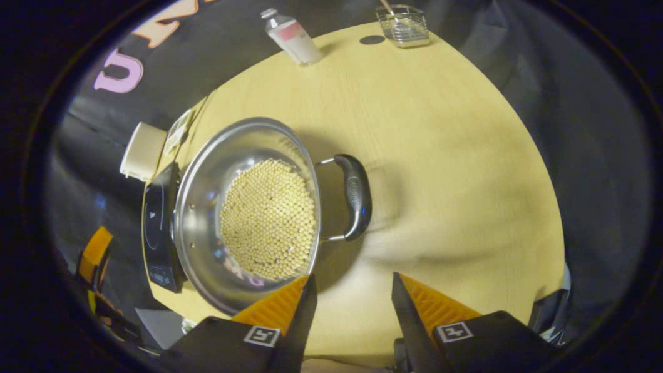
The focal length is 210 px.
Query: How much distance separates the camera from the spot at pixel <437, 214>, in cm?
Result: Its depth is about 19.5 cm.
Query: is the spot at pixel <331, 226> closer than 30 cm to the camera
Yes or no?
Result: Yes
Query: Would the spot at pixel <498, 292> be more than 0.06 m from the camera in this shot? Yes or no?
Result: Yes
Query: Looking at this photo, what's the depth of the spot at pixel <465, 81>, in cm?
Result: The camera is 21.9 cm from the spot at pixel <465, 81>.
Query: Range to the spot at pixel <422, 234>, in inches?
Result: Somewhere near 7.7 in.
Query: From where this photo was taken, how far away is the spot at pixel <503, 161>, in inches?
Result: Looks like 6.9 in.
